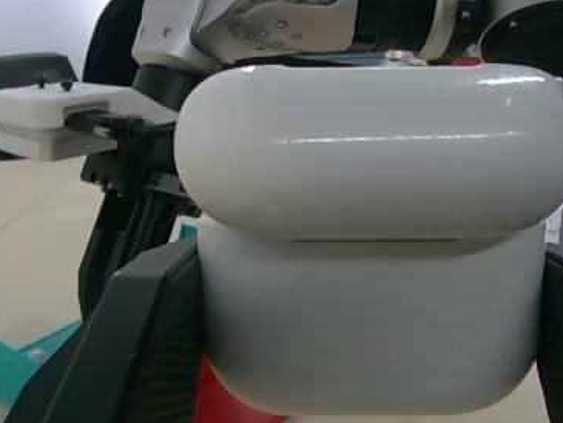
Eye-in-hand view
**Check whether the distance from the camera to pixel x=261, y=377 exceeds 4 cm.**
yes

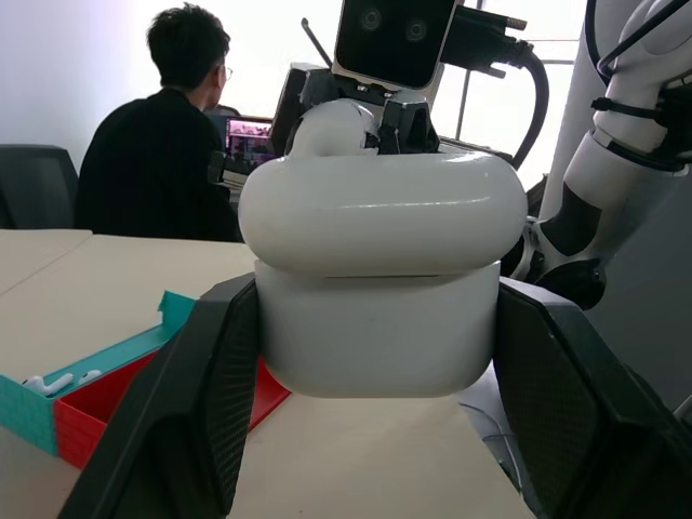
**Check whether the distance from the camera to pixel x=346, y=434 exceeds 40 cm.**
no

